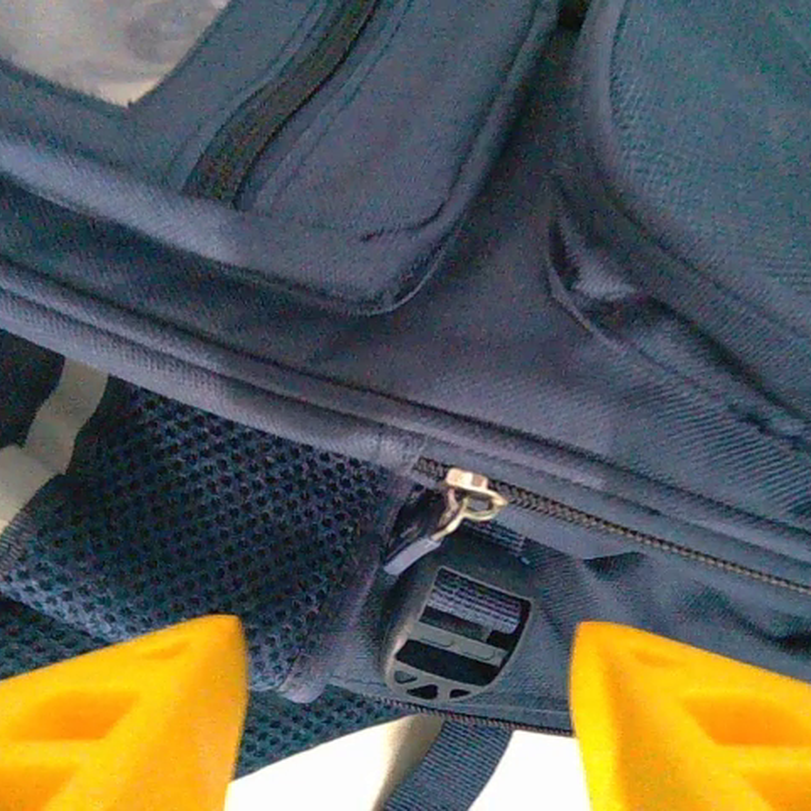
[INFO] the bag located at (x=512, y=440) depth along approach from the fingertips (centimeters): 4.0
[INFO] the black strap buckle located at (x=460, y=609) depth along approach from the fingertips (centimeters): 4.6
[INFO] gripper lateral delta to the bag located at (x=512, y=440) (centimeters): right: 1.9
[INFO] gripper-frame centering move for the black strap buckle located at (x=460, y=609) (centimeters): right: 1.2, down: 3.4
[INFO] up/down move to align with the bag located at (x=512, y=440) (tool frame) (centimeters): up: 1.3
